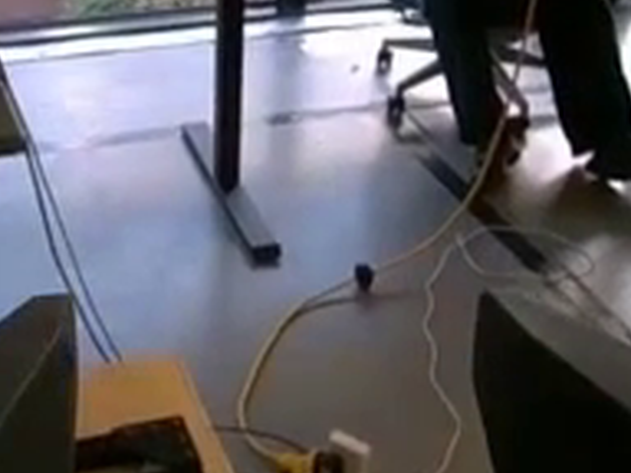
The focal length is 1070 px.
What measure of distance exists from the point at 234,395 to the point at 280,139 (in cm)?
121.8

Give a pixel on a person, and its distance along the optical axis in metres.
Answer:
(589,47), 3.085 metres

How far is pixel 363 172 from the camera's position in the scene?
10.427 feet

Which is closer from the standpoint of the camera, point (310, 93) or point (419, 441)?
point (419, 441)

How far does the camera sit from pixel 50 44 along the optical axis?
12.759 ft

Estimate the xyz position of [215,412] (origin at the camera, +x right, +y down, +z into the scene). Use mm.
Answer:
(-215, 363, 2248)

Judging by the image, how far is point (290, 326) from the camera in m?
2.526

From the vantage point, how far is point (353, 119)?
348.0 centimetres

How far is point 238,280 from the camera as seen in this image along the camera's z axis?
2668 millimetres

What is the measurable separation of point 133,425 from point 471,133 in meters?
2.483

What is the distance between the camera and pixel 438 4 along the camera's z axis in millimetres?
3078

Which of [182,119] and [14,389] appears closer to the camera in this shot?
[14,389]

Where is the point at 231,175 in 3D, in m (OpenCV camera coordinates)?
(-0.244, -0.174, 3.017)

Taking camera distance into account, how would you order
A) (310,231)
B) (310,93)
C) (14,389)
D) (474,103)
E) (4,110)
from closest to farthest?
(14,389) < (4,110) < (310,231) < (474,103) < (310,93)

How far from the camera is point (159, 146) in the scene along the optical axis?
3.242 m

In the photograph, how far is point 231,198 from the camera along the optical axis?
2.956 meters

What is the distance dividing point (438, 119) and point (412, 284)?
0.947 m

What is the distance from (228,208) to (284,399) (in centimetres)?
77.7
